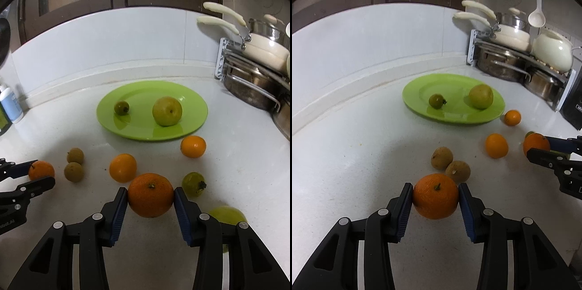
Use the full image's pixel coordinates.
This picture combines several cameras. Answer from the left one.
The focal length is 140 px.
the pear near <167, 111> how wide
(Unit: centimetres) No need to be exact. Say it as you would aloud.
Five centimetres.
